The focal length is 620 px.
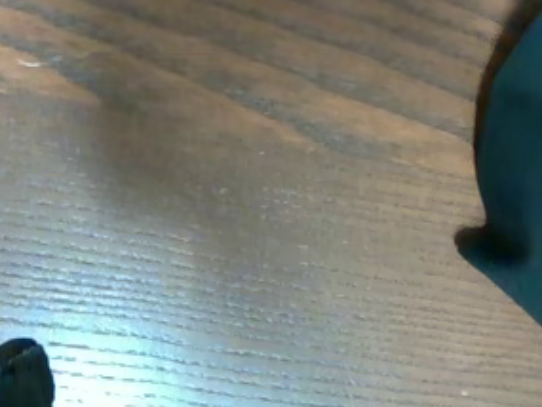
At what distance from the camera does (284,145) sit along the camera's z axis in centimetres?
22.3

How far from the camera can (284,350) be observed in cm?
22.8

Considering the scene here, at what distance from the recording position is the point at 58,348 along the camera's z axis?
0.714 ft

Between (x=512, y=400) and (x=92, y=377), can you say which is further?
(x=512, y=400)

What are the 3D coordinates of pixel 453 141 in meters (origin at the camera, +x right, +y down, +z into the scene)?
(0.071, -0.024, 0.232)

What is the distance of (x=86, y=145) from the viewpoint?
0.21 m

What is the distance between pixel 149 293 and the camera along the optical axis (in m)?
0.22

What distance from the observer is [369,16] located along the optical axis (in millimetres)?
224

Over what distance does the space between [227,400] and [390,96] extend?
12.4cm

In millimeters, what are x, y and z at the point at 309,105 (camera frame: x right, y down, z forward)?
(14, -36, 223)

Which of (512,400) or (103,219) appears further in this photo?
(512,400)

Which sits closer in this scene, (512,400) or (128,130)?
(128,130)

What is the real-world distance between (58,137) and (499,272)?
16.5cm

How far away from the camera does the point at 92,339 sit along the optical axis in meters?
0.22

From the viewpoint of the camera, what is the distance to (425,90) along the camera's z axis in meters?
0.23

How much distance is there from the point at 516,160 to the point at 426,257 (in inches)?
2.03

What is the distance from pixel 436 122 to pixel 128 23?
117 mm

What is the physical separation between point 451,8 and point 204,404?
0.17 meters

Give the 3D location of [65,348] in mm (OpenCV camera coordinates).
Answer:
(-67, 47, 218)

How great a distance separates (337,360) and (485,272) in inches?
2.57

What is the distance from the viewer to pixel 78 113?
0.21 metres
